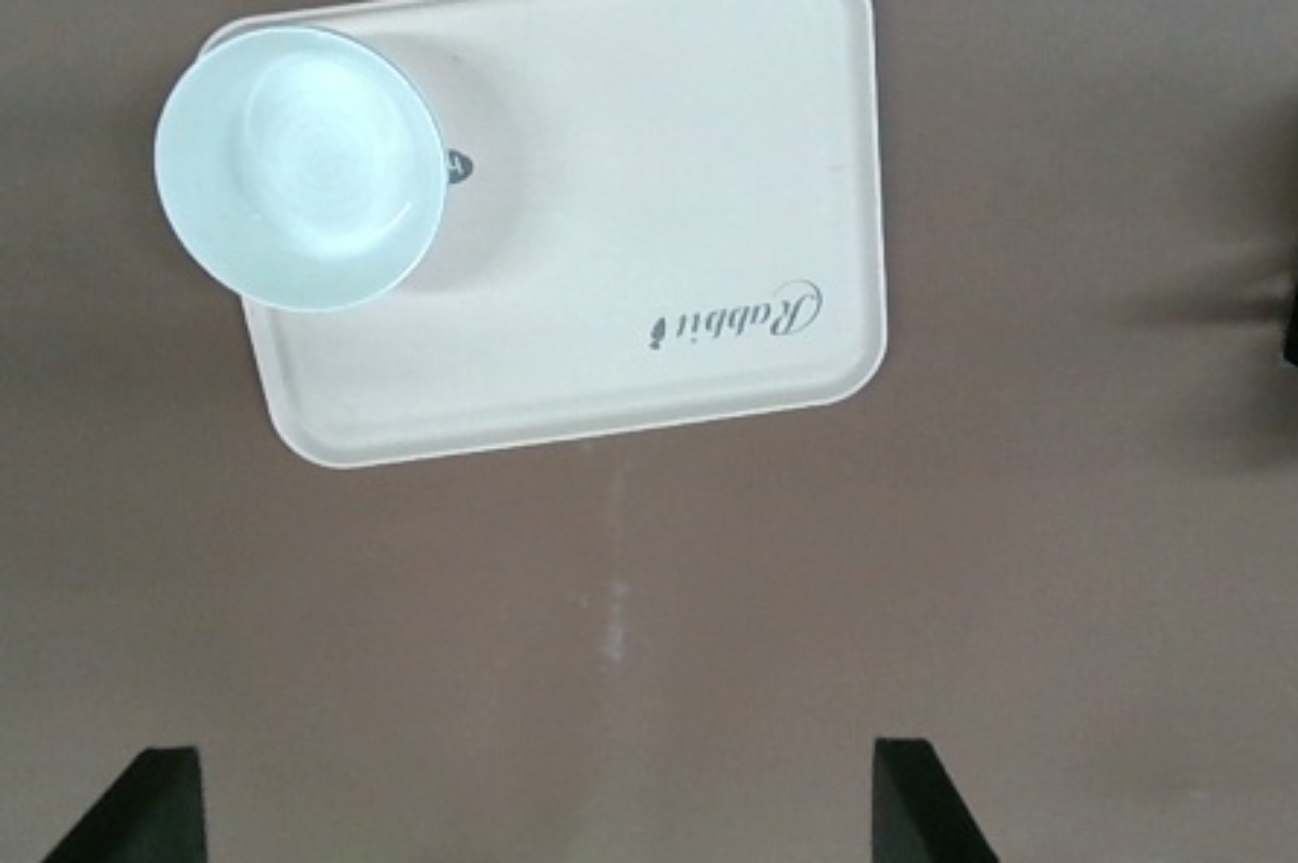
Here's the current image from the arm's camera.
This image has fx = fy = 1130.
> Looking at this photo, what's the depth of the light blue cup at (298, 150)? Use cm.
50.3 centimeters
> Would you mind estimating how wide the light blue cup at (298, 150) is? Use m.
0.119 meters
